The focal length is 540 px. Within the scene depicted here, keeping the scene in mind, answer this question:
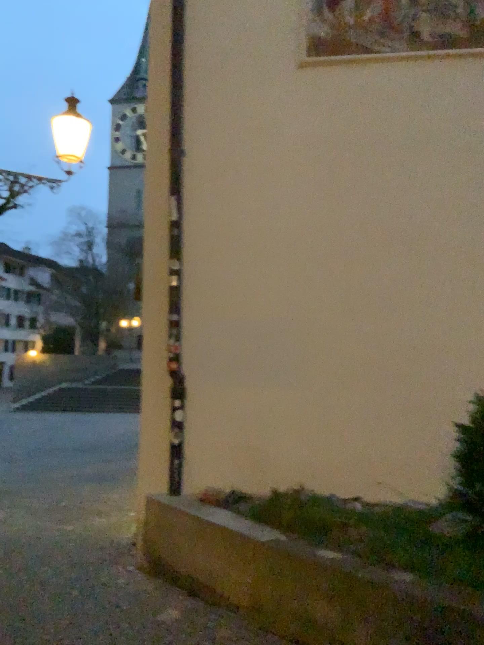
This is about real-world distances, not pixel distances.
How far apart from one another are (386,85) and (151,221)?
2272mm

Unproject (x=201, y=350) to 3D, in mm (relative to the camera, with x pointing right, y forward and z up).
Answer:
(-331, 4555, -293)

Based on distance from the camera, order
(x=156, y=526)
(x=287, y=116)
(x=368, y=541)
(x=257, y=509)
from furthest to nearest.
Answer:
(x=287, y=116) → (x=156, y=526) → (x=257, y=509) → (x=368, y=541)

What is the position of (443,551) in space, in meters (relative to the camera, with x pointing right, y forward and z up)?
(1.05, 2.81, -1.23)

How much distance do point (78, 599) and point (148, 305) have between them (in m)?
2.25

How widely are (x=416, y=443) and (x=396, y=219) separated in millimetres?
1815

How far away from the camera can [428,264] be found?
437cm

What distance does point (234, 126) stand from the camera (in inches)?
184

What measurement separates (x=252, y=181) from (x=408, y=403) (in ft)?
7.37

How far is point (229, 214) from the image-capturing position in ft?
15.1

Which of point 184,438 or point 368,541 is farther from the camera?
point 184,438

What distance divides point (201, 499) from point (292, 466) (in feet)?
2.57

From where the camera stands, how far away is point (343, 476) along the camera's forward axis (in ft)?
14.2

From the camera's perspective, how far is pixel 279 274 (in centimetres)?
453

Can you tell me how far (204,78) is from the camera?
15.5 feet

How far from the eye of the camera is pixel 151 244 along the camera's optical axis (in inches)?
181

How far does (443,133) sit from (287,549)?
3.42 meters

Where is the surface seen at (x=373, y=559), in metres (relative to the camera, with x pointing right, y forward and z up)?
(0.72, 2.93, -1.32)

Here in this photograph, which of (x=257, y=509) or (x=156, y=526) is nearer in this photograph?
(x=257, y=509)

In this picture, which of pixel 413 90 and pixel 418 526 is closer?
pixel 418 526

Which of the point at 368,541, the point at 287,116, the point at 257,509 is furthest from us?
the point at 287,116

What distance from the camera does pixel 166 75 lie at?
4.57m

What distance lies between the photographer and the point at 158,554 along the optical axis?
4270 mm
